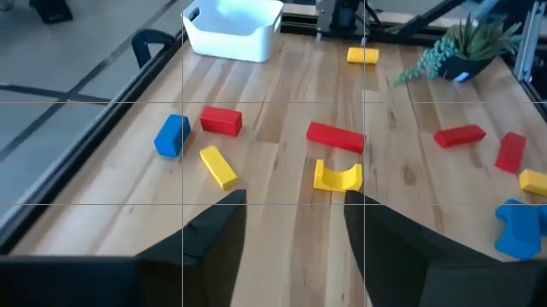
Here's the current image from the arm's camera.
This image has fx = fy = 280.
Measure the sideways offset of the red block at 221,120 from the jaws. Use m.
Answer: 0.097 metres to the left
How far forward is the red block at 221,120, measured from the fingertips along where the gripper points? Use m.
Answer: approx. 0.331 metres
